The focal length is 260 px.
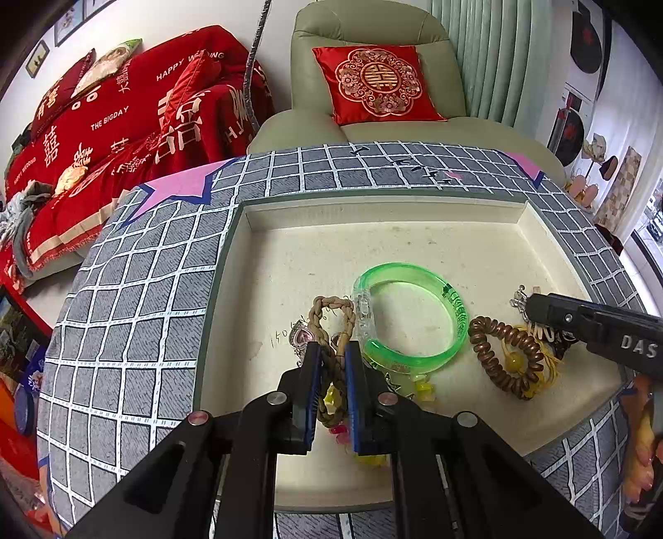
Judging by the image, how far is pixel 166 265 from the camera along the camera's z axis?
206mm

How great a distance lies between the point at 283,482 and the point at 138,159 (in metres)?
0.992

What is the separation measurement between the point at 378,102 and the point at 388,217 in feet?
2.398

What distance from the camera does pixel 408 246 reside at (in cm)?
20.4

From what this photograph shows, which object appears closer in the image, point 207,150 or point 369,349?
point 369,349

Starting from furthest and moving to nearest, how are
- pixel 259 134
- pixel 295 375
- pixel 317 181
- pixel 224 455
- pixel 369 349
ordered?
pixel 259 134 → pixel 317 181 → pixel 369 349 → pixel 295 375 → pixel 224 455

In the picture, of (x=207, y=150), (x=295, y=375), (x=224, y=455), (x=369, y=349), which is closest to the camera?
(x=224, y=455)

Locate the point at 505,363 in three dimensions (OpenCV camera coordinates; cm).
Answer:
(11.1, 5.2, 13.3)

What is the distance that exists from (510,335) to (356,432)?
0.426ft

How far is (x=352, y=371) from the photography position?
0.092m

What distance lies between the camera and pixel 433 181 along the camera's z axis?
27.5 cm

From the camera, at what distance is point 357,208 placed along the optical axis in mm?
212

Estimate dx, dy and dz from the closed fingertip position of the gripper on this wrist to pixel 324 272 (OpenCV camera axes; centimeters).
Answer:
(-0.7, -4.3, 5.9)

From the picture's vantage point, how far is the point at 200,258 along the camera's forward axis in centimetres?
20.6

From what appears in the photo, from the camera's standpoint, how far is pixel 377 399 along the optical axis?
76 millimetres

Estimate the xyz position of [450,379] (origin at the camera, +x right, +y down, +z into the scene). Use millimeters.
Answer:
(70, 58, 136)

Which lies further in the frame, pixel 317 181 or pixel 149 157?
pixel 149 157

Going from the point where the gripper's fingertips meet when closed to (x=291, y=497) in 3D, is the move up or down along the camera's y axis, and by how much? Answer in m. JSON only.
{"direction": "down", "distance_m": 0.078}

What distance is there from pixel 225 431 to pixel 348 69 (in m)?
0.985

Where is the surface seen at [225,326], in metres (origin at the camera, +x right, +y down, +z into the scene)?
(-0.067, 0.026, 0.146)

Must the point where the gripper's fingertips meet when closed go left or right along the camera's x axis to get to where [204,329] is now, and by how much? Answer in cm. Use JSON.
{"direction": "left", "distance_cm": 7.2}

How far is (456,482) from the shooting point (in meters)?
0.048

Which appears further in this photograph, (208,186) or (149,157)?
(149,157)

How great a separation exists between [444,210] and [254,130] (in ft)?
2.160

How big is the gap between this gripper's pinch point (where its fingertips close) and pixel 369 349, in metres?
0.019

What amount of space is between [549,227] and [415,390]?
0.211 m

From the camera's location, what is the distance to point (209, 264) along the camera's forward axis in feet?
0.662
